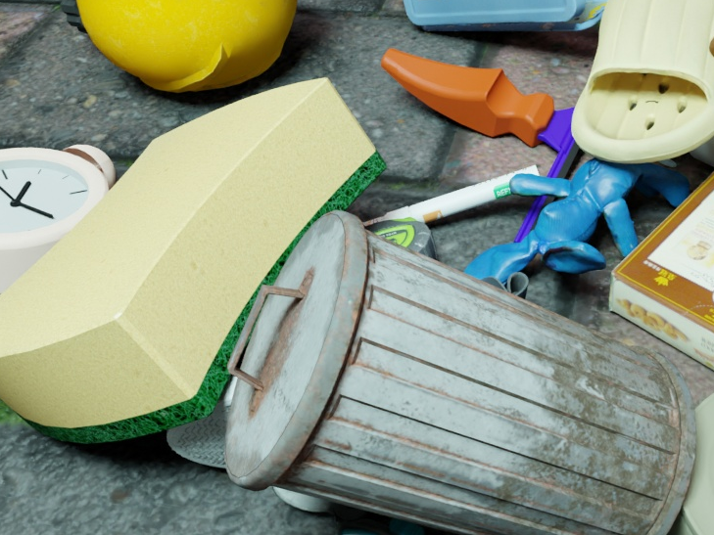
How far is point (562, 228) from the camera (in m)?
0.594
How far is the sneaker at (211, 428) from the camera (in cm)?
55.4
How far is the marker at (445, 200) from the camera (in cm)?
67.8
